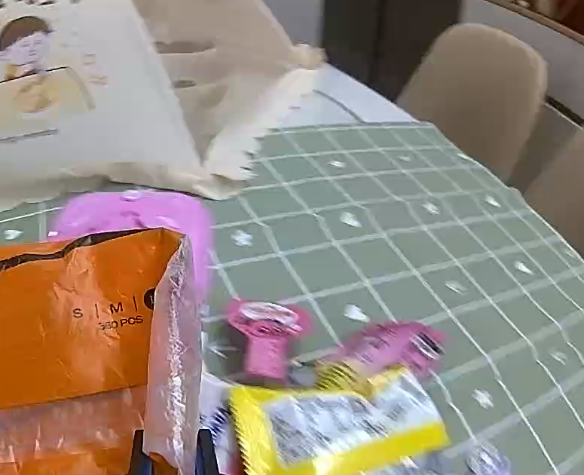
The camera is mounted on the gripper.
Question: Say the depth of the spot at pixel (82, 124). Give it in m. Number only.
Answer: 0.38

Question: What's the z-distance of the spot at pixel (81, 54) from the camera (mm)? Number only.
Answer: 373

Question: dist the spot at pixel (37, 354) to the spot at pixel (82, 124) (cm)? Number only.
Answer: 32

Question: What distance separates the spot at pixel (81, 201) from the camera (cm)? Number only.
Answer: 23

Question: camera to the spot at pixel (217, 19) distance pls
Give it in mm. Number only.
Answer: 616

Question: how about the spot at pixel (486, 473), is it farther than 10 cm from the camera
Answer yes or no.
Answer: yes

